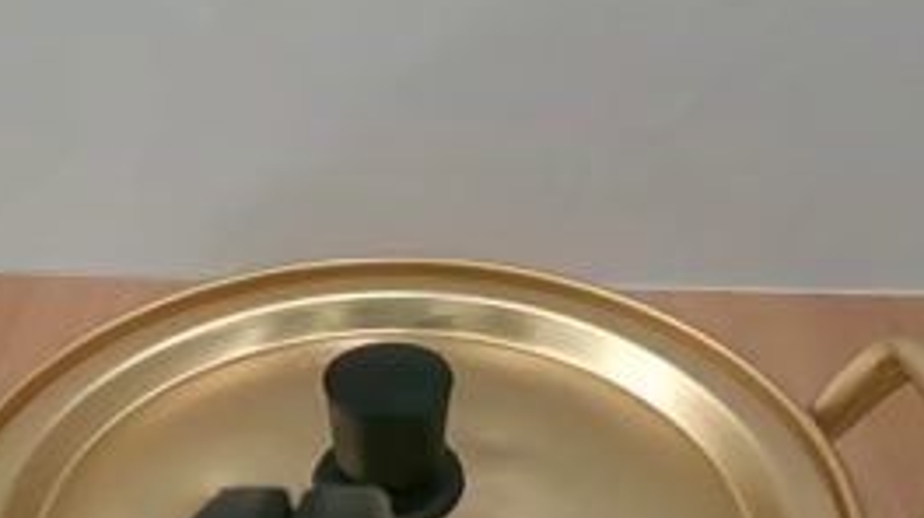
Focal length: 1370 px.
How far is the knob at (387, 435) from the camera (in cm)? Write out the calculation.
Physical size ≈ 2.0 cm
Opposite edges: (330, 435), (446, 435)
Size in pixels = 446 − 330 = 116 px
Depth = focal length × physical size ÷ size in pixels = 1370 × 2.0 ÷ 116 = 23.6 cm
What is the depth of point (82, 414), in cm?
27.5
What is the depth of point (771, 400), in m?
0.275
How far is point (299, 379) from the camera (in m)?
0.294
